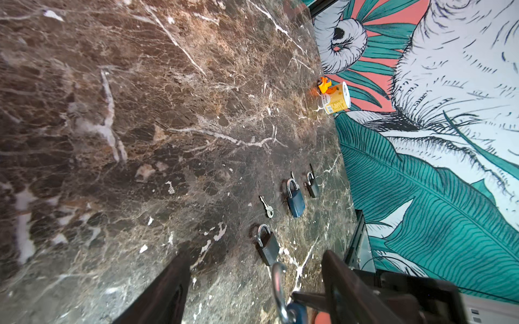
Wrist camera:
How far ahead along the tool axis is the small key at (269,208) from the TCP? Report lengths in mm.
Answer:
Depth-wise, along the approach, the small key at (269,208) lies in front of the fingers by 155 mm.
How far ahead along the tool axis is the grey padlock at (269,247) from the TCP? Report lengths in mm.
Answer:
Depth-wise, along the approach, the grey padlock at (269,247) lies in front of the fingers by 108 mm.
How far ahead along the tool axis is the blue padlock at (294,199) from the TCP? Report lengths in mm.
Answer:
Depth-wise, along the approach, the blue padlock at (294,199) lies in front of the fingers by 191 mm.
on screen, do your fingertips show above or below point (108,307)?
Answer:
In the image, the fingertips are above point (108,307).
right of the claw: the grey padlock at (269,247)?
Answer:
Yep.
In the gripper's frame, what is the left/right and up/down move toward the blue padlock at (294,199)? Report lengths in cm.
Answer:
The alignment correction needed for the blue padlock at (294,199) in the gripper's own frame is 7.4 cm right and 11.8 cm down.
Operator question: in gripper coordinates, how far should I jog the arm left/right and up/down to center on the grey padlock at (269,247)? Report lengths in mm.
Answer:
Aligning the claw with the grey padlock at (269,247) in the gripper's own frame takes 23 mm right and 129 mm down.
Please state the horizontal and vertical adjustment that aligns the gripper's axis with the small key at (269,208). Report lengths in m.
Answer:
In the gripper's own frame, pointing the fingers straight at the small key at (269,208) calls for a shift of 0.026 m right and 0.105 m down.
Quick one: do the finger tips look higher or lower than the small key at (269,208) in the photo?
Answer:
In the photo, the finger tips appear lower than the small key at (269,208).
